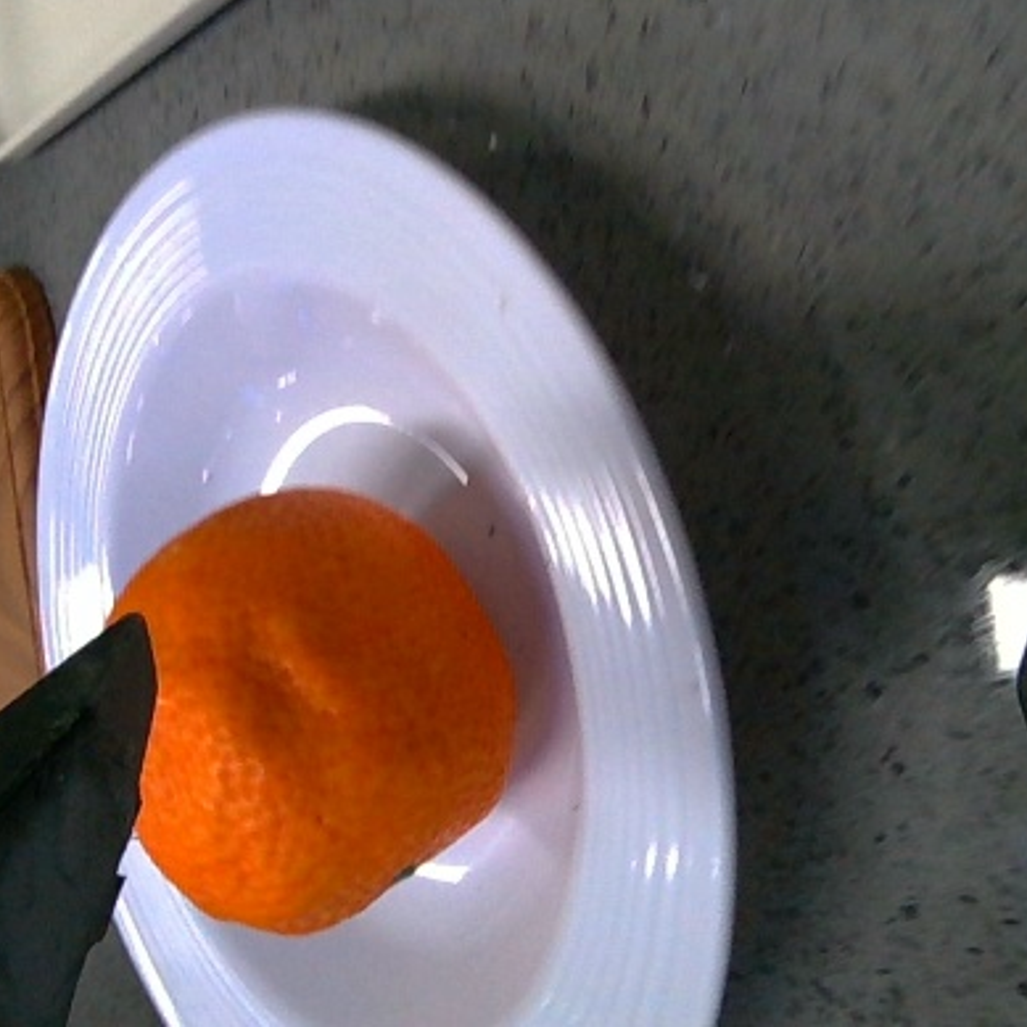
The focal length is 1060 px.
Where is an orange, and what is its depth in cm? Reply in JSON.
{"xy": [333, 703], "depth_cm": 16.5}
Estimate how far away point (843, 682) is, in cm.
15.9
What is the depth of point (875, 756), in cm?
15.6
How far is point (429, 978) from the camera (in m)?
0.207
